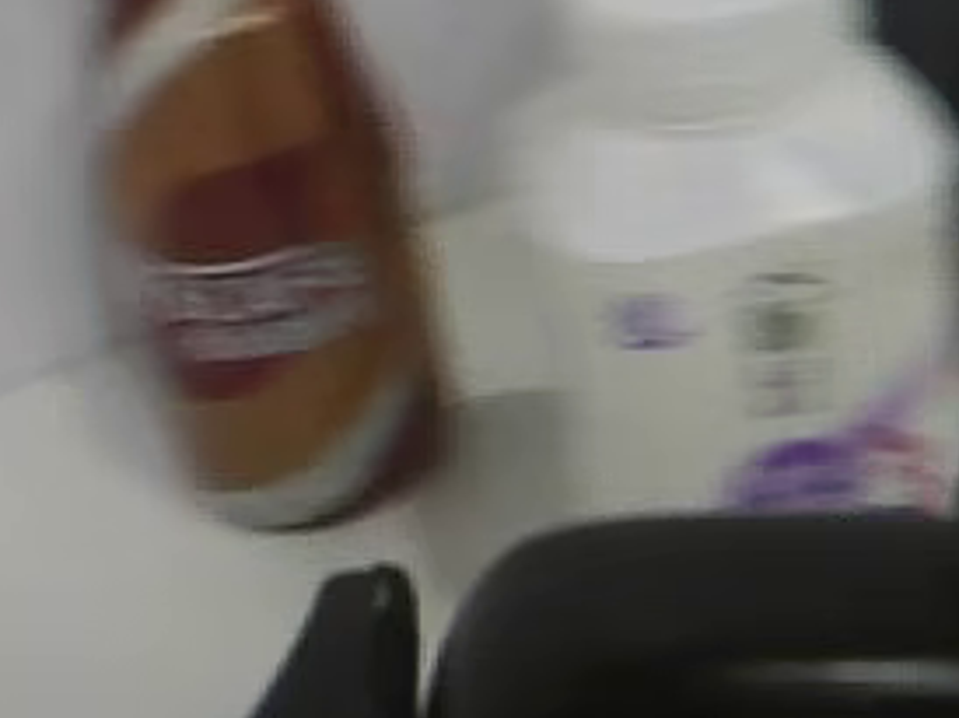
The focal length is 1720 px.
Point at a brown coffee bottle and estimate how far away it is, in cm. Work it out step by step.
Location: (253, 176)
Endpoints: (95, 114), (355, 59)
Size in the image = √((355 − 95)² + (114 − 59)²) = 266 px
Physical size ≈ 4.7 cm
Depth = focal length × physical size ÷ size in the image = 1720 × 4.7 ÷ 266 = 30.4 cm
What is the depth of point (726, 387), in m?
0.240
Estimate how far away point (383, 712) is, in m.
0.095
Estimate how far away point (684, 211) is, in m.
0.231
